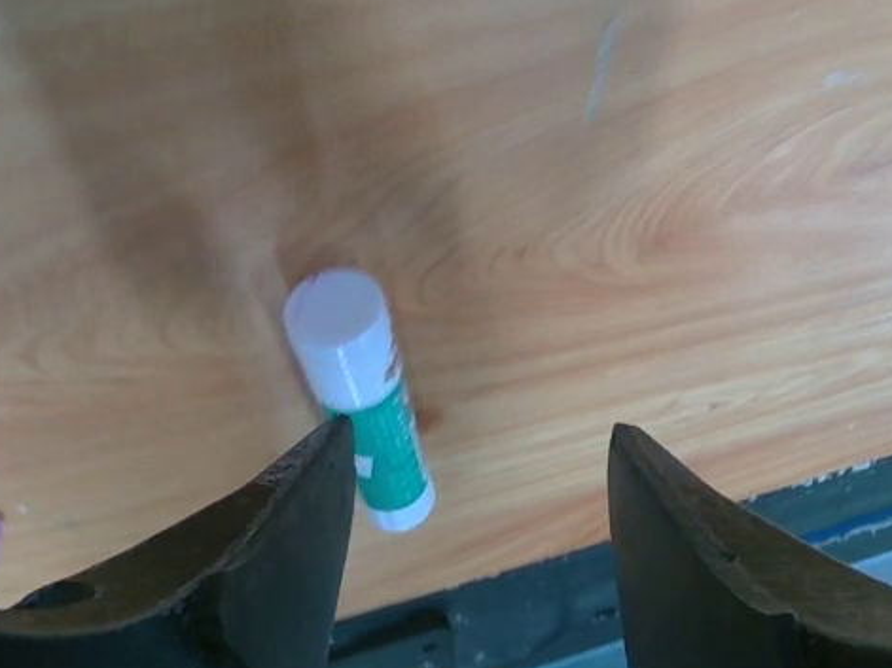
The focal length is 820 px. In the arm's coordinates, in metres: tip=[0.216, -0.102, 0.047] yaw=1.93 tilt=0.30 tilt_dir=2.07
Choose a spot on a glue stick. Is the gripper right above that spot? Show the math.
Glue stick: at (336, 313)
Going straight down, the gripper lands at: (425, 282)
Offset right in the image ~ -0.020 m
Offset up in the image ~ 0.007 m (measured in the arm's xy plane; from this camera angle, the point appears below the landing spot)
Image right, in the arm's axes = (cos(yaw), sin(yaw)) = (cos(1.93), sin(1.93)) = (-0.352, 0.936)
Image up, in the arm's axes = (-sin(yaw), cos(yaw)) = (-0.936, -0.352)
Move = offset right * image right + offset up * image up = -0.020 * (-0.352, 0.936) + 0.007 * (-0.936, -0.352) = (0.000, -0.021) m
Goal = tip + move = (0.216, -0.102) + (0.000, -0.021) = (0.216, -0.123) m
Length of the move = sqrt(0.000**2 + (-0.021)**2) = 0.021 m
Lined up (within 0.02 m)? 0.021 >= 0.02, so no
